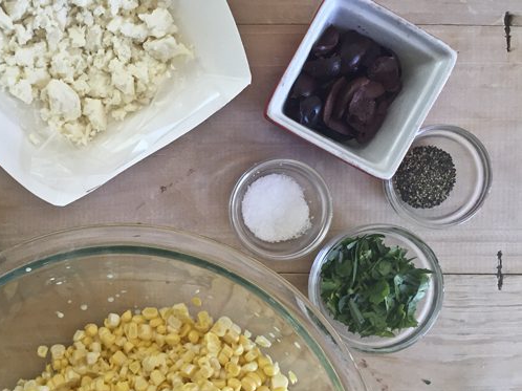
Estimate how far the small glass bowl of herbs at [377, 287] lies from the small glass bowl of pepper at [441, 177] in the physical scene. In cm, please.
About 8.2 cm

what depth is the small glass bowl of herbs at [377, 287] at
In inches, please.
About 22.0 in

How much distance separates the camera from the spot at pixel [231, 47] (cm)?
About 56.1 cm

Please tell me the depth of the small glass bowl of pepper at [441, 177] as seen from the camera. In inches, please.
About 23.0 in

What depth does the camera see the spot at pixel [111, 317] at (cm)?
About 56.4 cm

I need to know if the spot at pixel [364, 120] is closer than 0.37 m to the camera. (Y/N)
N

